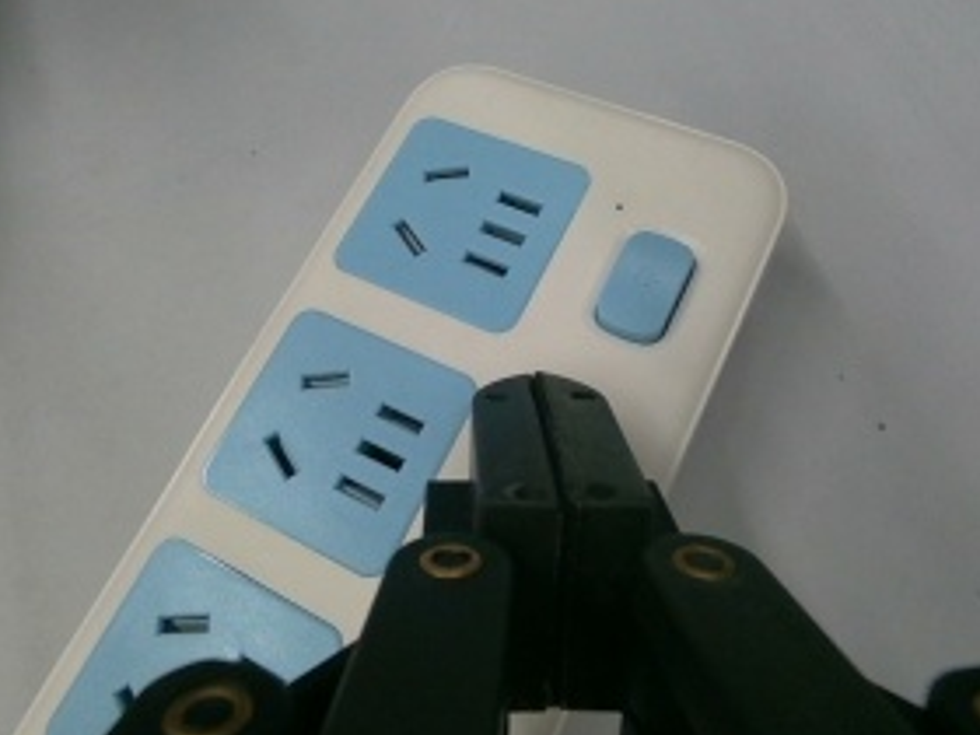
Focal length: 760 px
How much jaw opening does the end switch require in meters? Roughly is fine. 0.01
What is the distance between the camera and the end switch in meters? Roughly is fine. 0.12
